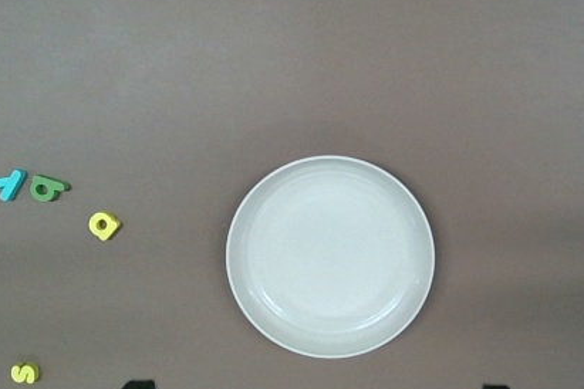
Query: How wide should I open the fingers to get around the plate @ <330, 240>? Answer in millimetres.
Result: 198 mm
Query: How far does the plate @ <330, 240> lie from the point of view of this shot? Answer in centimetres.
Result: Maybe 54.0 cm.
